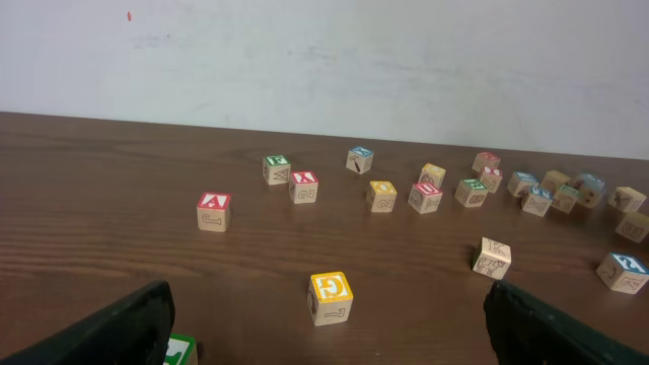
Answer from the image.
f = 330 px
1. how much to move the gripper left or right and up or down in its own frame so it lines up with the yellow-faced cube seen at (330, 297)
Right 0.1 in, down 5.1 in
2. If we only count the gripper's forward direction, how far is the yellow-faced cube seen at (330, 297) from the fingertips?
About 5.1 in
